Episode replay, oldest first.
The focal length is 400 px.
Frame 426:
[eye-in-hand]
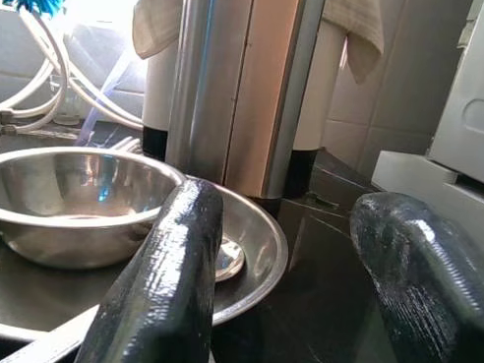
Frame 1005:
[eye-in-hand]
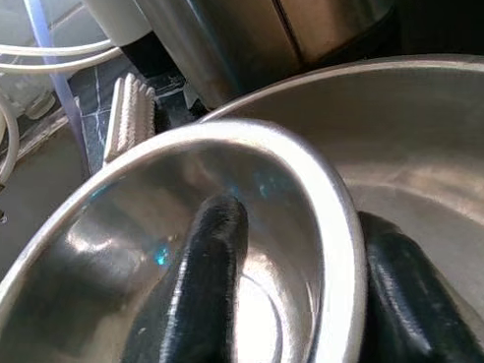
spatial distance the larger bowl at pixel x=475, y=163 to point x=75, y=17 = 15 inches
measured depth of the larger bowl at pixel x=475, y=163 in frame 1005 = 5 inches
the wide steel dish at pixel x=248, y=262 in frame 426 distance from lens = 9 inches
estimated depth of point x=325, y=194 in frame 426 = 16 inches
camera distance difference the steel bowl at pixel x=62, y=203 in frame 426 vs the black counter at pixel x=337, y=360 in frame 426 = 3 inches
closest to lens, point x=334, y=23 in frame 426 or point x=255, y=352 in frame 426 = point x=255, y=352 in frame 426
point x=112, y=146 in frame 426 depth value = 17 inches
